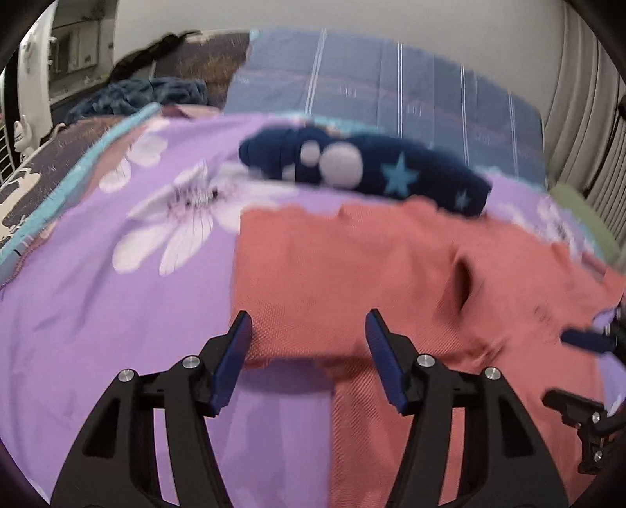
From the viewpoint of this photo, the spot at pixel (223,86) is 72.1 centimeters away.
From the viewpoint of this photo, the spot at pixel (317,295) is 14.9 centimeters away.
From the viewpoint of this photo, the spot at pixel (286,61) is 65.6 centimeters away.
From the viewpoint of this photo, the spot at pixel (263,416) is 11.0 centimeters away.
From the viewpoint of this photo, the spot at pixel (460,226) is 24.8 centimeters away.
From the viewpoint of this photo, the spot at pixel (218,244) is 20.7 centimeters away.
